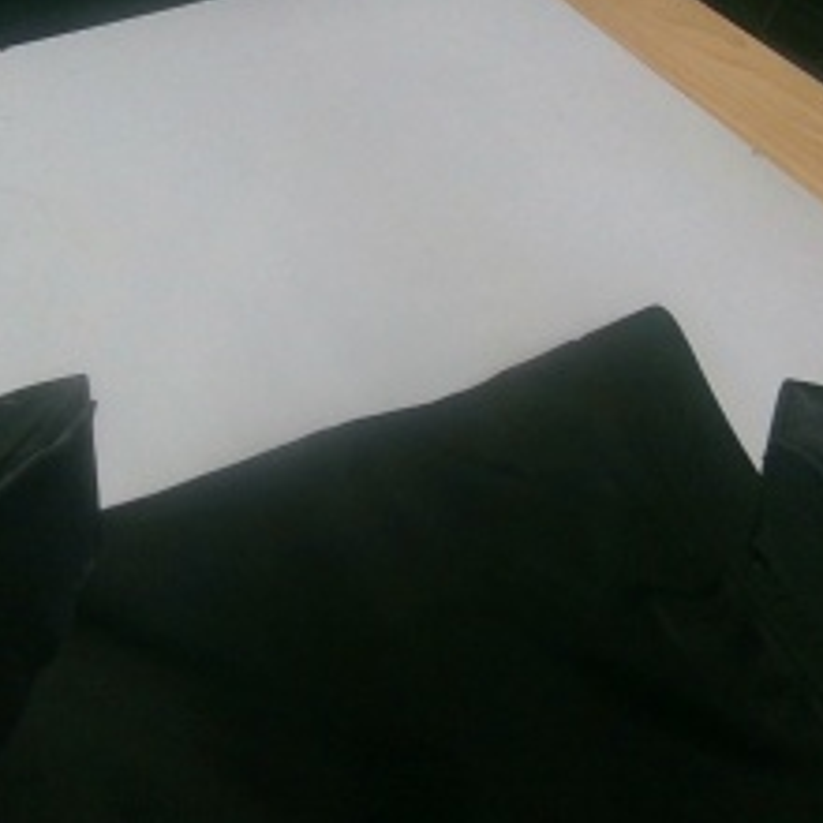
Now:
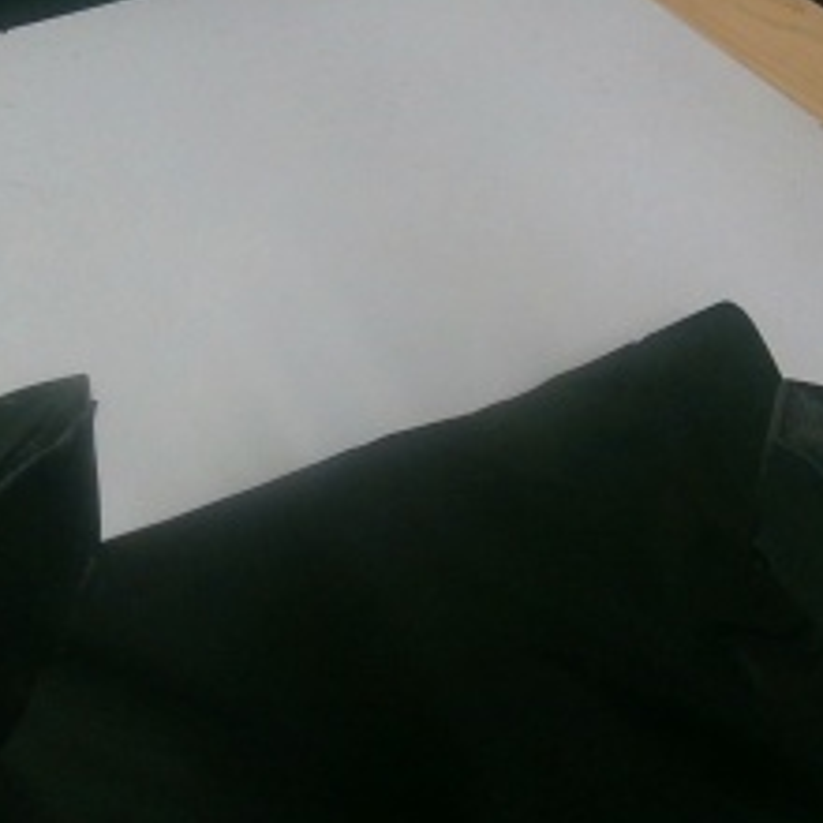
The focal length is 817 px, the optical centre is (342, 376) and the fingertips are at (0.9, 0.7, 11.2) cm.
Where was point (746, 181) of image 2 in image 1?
[681, 199]
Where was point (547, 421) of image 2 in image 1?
[498, 410]
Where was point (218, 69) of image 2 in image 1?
[206, 88]
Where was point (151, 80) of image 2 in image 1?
[143, 97]
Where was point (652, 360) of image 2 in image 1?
[591, 357]
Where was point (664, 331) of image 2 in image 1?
[600, 330]
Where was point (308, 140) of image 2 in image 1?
[289, 155]
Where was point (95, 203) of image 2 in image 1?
[90, 209]
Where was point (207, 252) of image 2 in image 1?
[193, 255]
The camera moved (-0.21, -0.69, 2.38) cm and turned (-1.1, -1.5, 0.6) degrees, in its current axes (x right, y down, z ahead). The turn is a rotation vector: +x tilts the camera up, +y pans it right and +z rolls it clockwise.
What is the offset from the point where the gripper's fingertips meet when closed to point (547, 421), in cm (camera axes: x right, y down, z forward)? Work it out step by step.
Match in image 1: (498, 410)
Lens distortion: small
Corrected for the turn = (498, 410) rotated by (1.1, 1.5, -0.6) degrees = (520, 393)
Shift in y = 393 - 421 = -28 px
Pixels from centre = 393 - 376 = 17 px
Depth = (focal length × move down - pixels from centre × move ahead) / shift = (817 × (-0.69) - 17 × 2.38) / (-28) = (-563.73 - 40.46) / (-28) = -604.19 / (-28) = 21.6 cm
Right of the camera = (x - centre x) × depth / focal length = (547 - 342) × 21.6 / 817 = 5.4 cm
Down from the camera = (y - centre y) × depth / focal length = (421 - 376) × 21.6 / 817 = 1.2 cm
Offset = (right, down, depth) - fingertips = (5.4, 1.2, 21.6) - (0.9, 0.7, 11.2) = (4.5, 0.5, 10.4) cm
Would the fingertips close on that exact spot? no
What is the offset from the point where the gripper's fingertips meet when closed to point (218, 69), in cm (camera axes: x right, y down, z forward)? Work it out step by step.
Match in image 1: (206, 88)
Lens distortion: small
Corrected for the turn = (206, 88) rotated by (1.1, 1.5, -0.6) degrees = (224, 73)
Shift in x = 224 - 218 = 6 px, too small to triangulate
Depth ≈ 31.2 cm
Right of the camera = (x - centre x) × depth / focal length = (218 - 342) × 31.2 / 817 = -4.7 cm
Down from the camera = (y - centre y) × depth / focal length = (69 - 376) × 31.2 / 817 = -11.7 cm
Offset = (right, down, depth) - fingertips = (-4.7, -11.7, 31.2) - (0.9, 0.7, 11.2) = (-5.6, -12.4, 20.0) cm
Would the fingertips close on that exact spot? no
